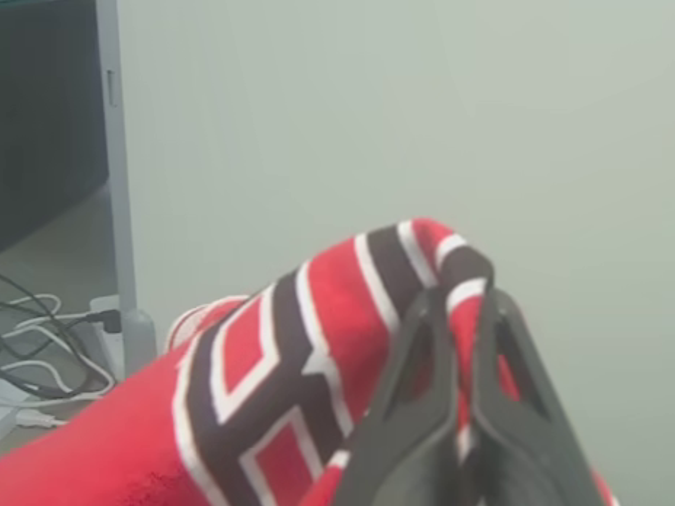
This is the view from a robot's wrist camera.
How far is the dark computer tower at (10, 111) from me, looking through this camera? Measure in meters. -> Approximately 1.579 m.
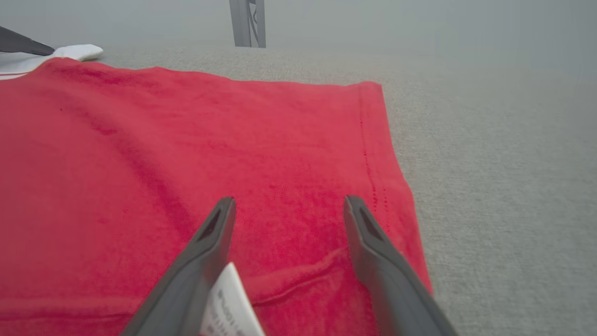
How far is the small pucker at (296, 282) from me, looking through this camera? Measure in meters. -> Approximately 0.105 m.
